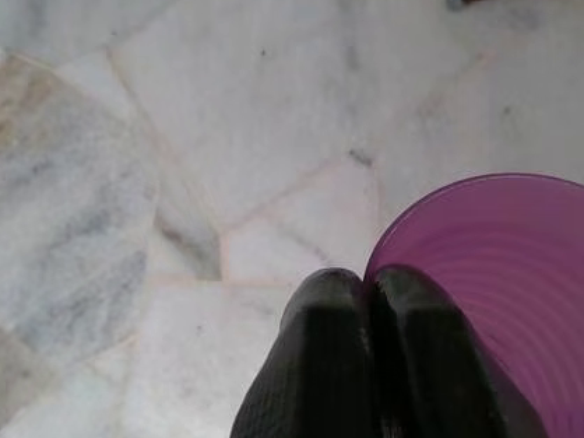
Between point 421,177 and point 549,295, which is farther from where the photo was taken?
point 421,177

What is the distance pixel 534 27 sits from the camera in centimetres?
69.9

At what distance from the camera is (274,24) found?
774 mm

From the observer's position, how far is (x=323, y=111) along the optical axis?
2.391 feet

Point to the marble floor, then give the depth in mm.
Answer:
(53, 192), 792 mm

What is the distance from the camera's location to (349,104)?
2.371ft

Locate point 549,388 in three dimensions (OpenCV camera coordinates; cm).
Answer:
(5.9, 3.9, 12.4)

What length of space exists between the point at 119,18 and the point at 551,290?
0.823 meters

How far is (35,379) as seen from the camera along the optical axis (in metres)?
0.749

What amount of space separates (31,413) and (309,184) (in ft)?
1.533

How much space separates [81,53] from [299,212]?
39.9cm

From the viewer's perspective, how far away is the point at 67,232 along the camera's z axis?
776 millimetres

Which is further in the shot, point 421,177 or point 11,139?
point 11,139

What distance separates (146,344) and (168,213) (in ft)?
0.559

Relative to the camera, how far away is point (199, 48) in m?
0.792

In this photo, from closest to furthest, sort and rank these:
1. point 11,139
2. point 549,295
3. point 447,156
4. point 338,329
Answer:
point 338,329
point 549,295
point 447,156
point 11,139

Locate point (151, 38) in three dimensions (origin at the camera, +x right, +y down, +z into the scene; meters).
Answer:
(-0.194, -0.249, 0.813)

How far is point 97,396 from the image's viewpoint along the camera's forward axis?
2.385ft
